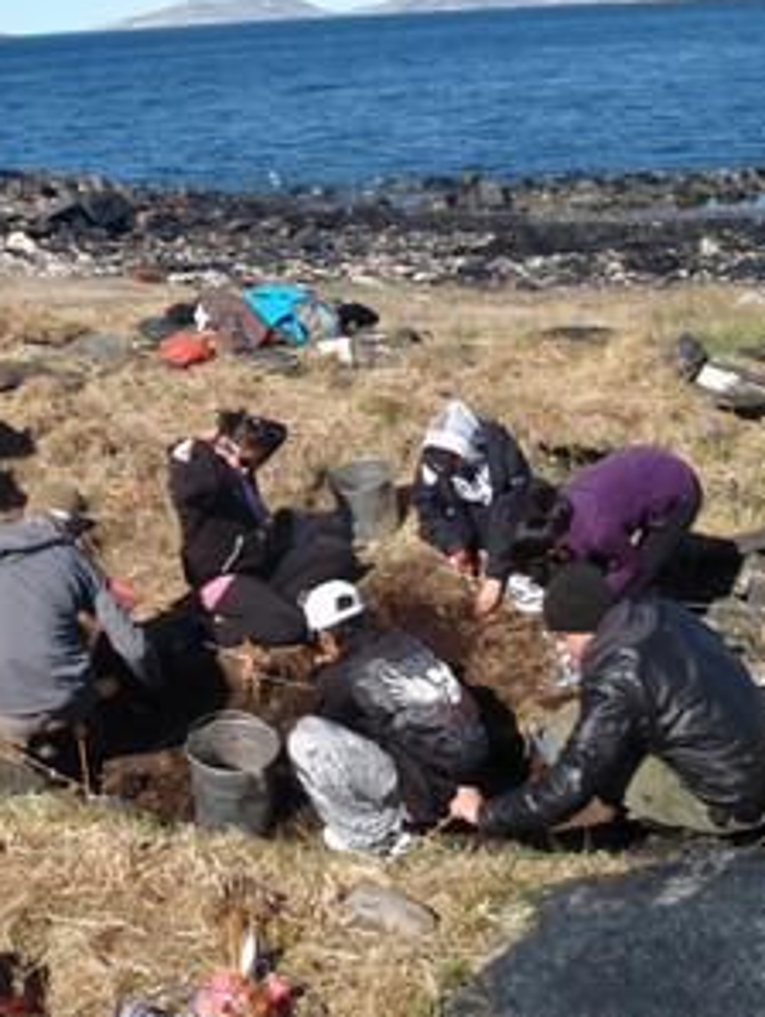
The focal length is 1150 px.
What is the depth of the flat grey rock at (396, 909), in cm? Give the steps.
Edge pixels: (343, 896), (437, 927)
Physical size ≈ 33.0 cm
Size in the image = √((437 − 343)² + (927 − 896)²) = 99 px
Distance from the camera = focal length × physical size / size in the image = 1150 × 33.0 / 99 = 383.3 cm
